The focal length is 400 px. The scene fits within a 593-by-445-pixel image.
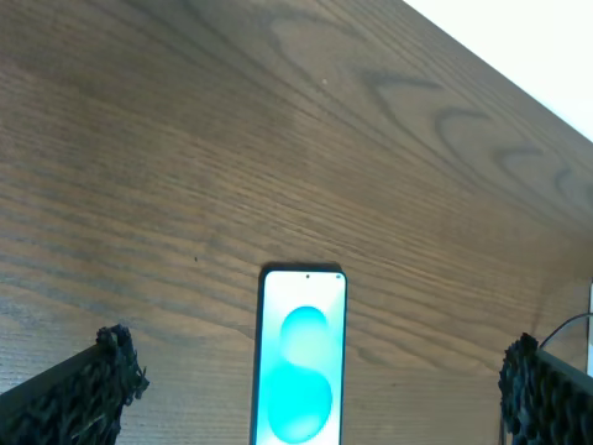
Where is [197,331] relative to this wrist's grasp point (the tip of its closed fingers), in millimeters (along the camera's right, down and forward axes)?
(-72, 40, 181)

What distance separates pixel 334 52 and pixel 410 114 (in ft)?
0.32

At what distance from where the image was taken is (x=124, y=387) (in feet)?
0.33

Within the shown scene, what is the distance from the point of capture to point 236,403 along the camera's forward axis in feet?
0.94

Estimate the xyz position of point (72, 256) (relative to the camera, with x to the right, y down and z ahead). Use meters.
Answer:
(-0.132, 0.020, 0.244)

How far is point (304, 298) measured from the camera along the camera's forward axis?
0.31m

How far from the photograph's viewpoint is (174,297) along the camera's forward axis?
0.887 ft

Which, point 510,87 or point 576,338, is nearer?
point 510,87

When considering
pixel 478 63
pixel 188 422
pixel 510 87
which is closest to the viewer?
pixel 188 422

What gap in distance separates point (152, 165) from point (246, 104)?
0.08m

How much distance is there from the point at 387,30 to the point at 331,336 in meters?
0.29

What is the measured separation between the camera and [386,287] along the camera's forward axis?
0.36m

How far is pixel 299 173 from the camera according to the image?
1.059 ft

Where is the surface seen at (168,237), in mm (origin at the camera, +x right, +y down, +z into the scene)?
(-84, 10, 271)

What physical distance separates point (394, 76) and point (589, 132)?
376mm

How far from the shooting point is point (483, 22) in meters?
0.40

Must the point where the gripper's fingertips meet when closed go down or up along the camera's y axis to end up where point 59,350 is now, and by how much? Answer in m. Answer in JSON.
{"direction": "down", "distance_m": 0.040}

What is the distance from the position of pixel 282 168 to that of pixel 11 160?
0.559 ft

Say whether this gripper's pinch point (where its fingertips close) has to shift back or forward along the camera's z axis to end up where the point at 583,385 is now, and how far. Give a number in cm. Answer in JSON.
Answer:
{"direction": "back", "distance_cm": 2.7}

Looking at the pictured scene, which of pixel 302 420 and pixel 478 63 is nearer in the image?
pixel 302 420

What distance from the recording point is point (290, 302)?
0.30 metres

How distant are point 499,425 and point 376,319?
0.22m

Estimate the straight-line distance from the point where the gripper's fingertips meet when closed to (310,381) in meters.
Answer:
0.23

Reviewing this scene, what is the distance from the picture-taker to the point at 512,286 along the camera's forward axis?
0.46m

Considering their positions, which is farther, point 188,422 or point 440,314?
point 440,314

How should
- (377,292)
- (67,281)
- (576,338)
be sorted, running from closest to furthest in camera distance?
1. (67,281)
2. (377,292)
3. (576,338)

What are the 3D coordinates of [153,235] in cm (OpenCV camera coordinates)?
(-9.2, 0.8, 26.7)
